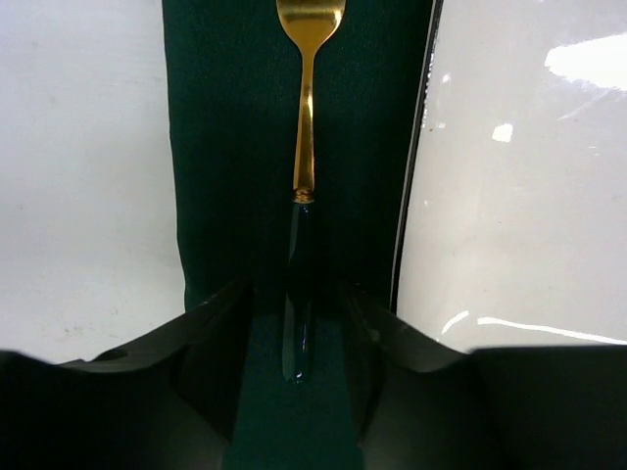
Prompt: depth of the fork seen at (305, 117)
Round it.
Response: Roughly 5 inches

Prompt: distance from camera to the spot at (55, 237)? Round it.
Response: Roughly 8 inches

Prompt: Give me the range from the camera to the spot at (582, 42). Round it.
Response: Roughly 4 inches

Prompt: When you look at this photo, can you tell me which of the two, the spot at (20, 303) or the spot at (361, 68), is positioned farther away from the camera that took it?
Response: The spot at (20, 303)

Prompt: Judging from the image, how far is the spot at (361, 68) from the spot at (290, 214)? Round it.
Response: Roughly 2 inches

Prompt: depth of the spot at (290, 214)
Round it.
Response: Roughly 6 inches

Prompt: Find the distance between the spot at (333, 63) and the camera. Round it.
Response: Roughly 5 inches

